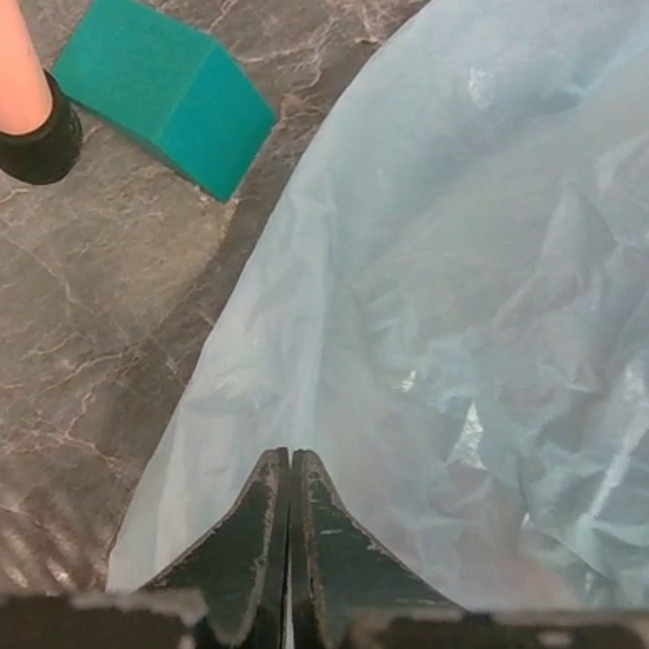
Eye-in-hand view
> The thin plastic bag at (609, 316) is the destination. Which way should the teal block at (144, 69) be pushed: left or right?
right
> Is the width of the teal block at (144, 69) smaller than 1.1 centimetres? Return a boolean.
false
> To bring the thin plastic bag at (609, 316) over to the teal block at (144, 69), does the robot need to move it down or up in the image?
up
